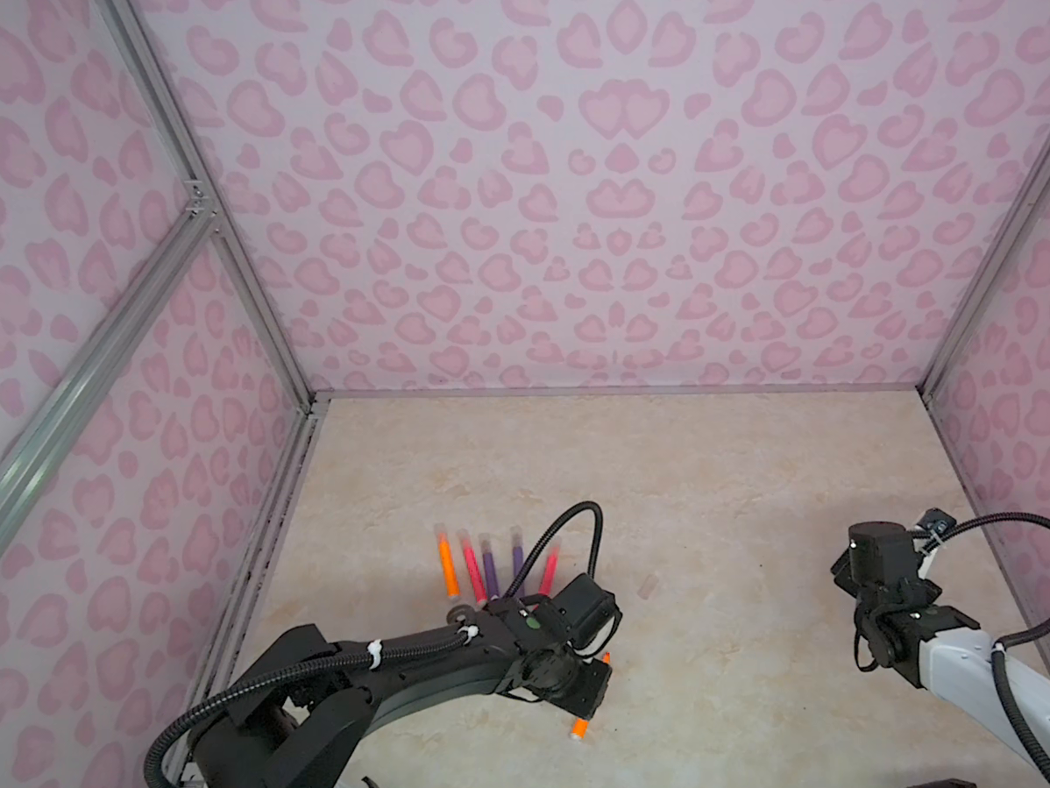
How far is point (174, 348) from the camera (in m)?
0.91
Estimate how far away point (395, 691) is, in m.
0.49
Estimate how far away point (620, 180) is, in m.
0.96
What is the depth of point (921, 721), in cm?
85.5
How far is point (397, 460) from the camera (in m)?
1.14
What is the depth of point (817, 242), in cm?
103.5
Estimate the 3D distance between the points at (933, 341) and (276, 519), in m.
1.19
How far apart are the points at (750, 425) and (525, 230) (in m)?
0.52
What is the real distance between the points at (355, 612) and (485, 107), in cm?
73.2
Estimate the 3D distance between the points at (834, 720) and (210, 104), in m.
1.15
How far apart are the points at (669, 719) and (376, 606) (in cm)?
45.0
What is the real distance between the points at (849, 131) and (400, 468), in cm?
85.9
